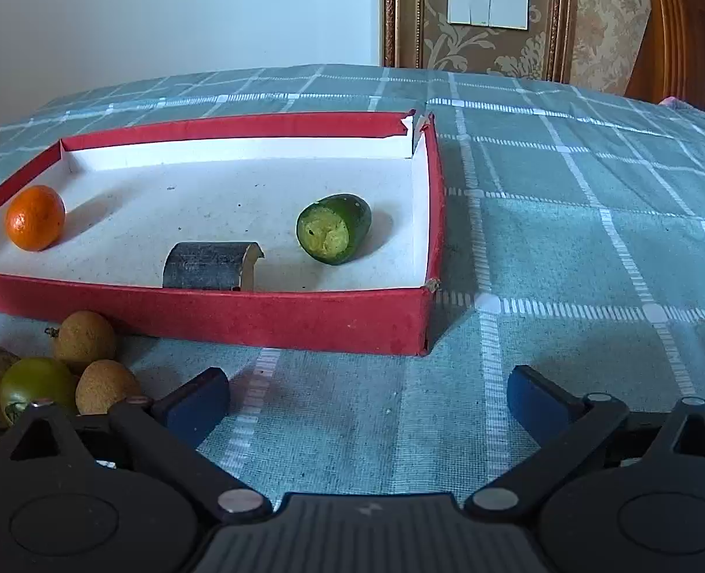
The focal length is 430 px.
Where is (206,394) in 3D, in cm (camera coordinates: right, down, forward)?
(-4.2, 3.1, 11.7)

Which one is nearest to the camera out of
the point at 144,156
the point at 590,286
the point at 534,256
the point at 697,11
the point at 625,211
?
the point at 590,286

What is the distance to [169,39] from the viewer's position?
2.423 feet

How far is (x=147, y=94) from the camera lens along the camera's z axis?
1.733 ft

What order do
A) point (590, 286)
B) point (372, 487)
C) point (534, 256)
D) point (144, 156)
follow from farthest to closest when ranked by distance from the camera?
point (144, 156) → point (534, 256) → point (590, 286) → point (372, 487)

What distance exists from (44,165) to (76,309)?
220 mm

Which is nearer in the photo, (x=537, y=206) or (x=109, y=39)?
(x=537, y=206)

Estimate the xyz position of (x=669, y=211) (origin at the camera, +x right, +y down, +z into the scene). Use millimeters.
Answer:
(233, -54, 254)

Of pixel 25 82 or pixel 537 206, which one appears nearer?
pixel 537 206

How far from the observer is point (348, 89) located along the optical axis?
46.4 cm

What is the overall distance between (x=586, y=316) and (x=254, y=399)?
0.15 m

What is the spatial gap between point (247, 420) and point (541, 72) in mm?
916

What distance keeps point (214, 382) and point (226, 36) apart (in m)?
0.85

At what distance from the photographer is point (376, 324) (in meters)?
0.16

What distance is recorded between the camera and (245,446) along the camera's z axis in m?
0.14

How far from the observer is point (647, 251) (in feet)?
0.71

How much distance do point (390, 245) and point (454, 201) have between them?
6.6 cm

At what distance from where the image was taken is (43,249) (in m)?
0.23

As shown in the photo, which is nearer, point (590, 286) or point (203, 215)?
point (590, 286)

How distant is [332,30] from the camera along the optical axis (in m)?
0.77

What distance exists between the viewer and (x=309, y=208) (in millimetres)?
204

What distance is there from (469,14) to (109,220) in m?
0.76

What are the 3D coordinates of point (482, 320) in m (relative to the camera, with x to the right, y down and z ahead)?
(0.056, 0.015, 0.181)
